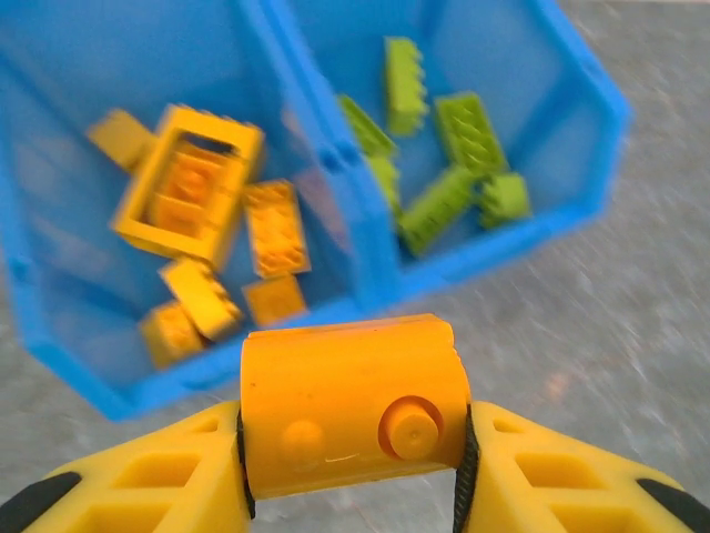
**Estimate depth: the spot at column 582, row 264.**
31.9 cm

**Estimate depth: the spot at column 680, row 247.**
32.7 cm

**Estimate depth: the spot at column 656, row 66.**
37.7 cm

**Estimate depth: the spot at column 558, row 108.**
25.6 cm

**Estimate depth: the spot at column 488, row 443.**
7.3 cm

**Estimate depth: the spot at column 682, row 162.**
35.0 cm

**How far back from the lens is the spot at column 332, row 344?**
8.9 cm

